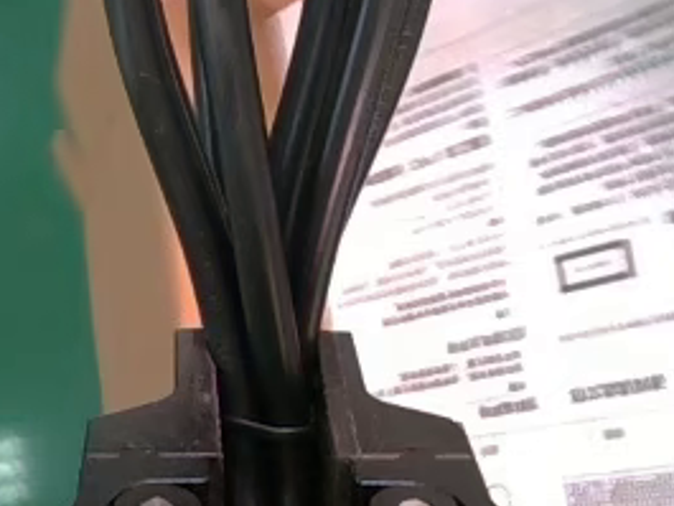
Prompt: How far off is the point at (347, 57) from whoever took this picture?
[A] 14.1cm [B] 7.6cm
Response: A

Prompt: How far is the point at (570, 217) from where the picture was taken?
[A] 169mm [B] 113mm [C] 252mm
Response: C

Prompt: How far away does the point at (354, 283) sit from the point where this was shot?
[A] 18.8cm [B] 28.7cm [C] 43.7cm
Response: B

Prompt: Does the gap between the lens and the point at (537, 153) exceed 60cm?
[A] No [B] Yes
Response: A

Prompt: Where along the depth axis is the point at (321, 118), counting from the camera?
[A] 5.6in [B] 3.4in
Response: A

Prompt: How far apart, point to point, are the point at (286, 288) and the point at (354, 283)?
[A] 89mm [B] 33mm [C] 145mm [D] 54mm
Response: C

